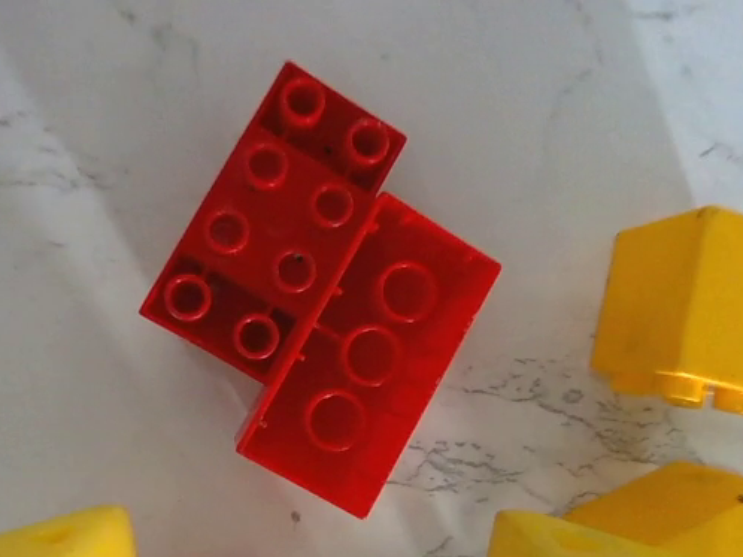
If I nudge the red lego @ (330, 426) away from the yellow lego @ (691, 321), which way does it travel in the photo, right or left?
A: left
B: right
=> A: left
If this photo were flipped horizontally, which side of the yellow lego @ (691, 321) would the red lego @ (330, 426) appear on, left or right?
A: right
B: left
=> A: right
